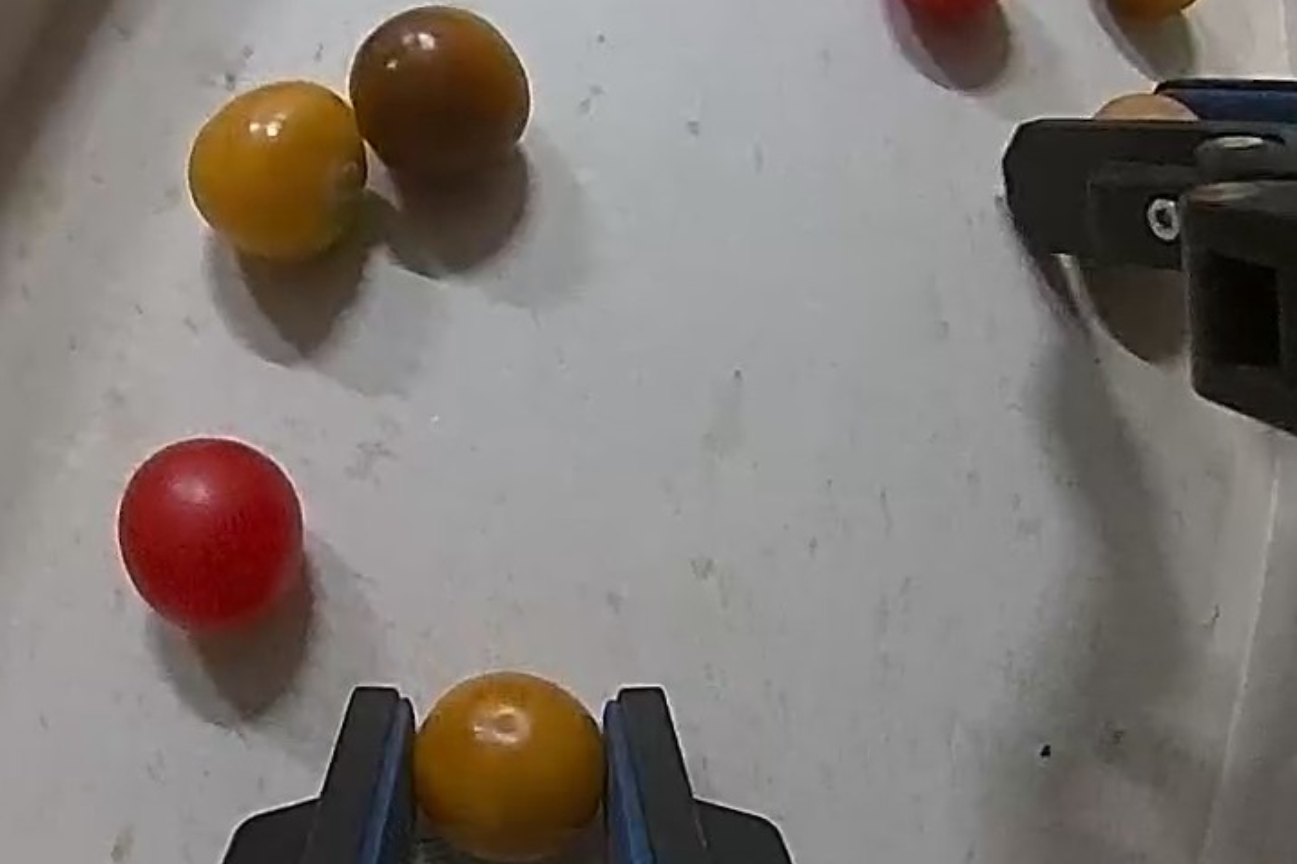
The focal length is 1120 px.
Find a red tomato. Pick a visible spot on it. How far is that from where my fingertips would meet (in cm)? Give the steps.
Where the fingertips would meet: pixel (509, 725), depth ≈ 13.1 cm
Red tomato: pixel (203, 517), depth ≈ 11.7 cm
Forward = object depth - fingertip depth = 11.7 - 13.1 = -1.4 cm
Right of the fingertips ≈ -3.3 cm
Down from the fingertips ≈ -2.6 cm
Total distance = sqrt(forward^2 + right^2 + down^2) = sqrt((-1.4)^2 + (-3.3)^2 + (-2.6)^2) = 4.4 cm
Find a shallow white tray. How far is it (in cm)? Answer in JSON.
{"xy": [736, 412], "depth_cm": 14.2}
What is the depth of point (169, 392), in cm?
13.9
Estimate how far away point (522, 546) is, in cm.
13.6
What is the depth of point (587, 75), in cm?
15.4
